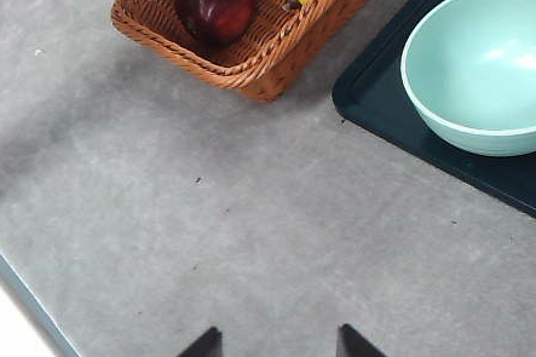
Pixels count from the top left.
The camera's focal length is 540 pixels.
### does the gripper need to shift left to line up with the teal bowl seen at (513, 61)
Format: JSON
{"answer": false}

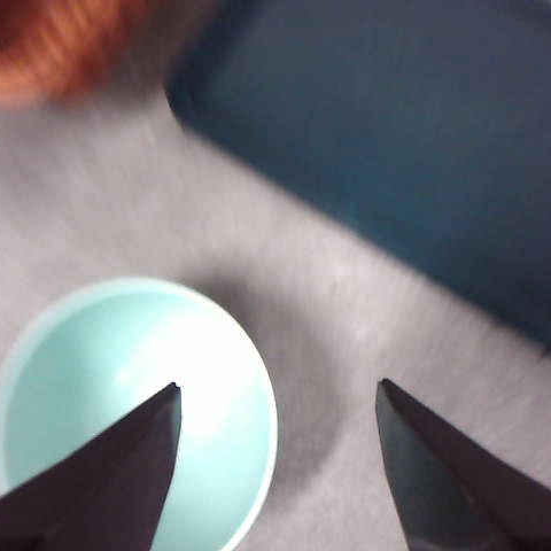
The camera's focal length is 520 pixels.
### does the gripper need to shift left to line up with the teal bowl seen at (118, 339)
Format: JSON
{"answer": true}

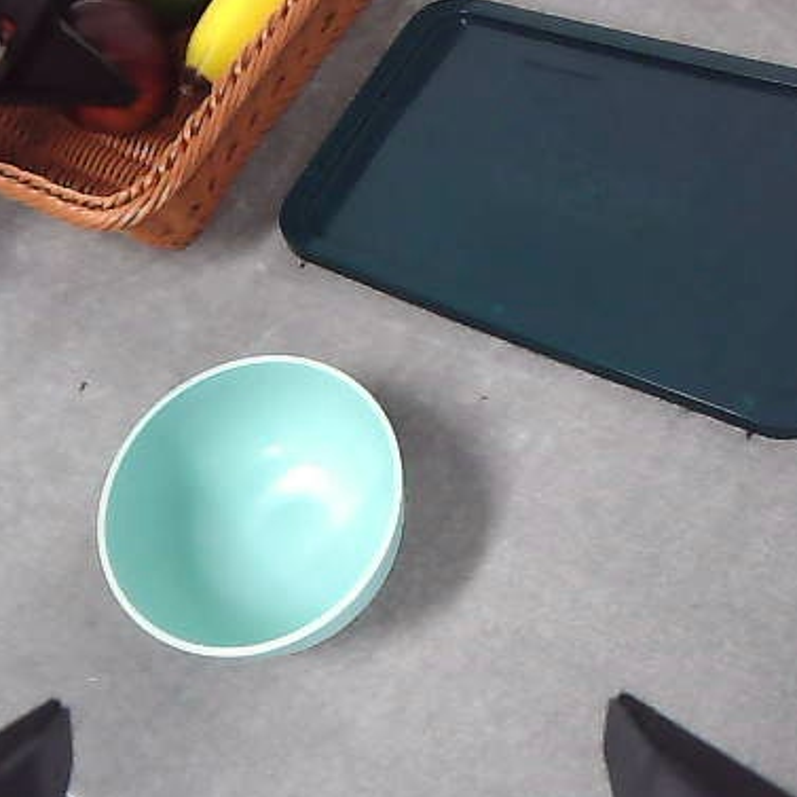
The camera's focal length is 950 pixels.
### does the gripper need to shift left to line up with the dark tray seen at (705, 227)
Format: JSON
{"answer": false}

